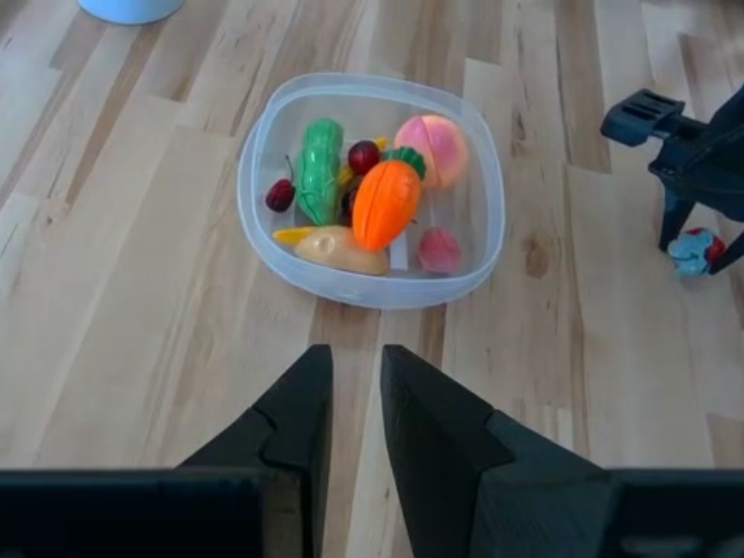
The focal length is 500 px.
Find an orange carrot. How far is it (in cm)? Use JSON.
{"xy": [385, 205], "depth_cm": 30.4}
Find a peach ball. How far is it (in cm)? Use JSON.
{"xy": [437, 148], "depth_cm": 33.8}
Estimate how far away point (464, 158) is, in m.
0.342
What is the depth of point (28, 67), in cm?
38.9
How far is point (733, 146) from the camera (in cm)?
29.5
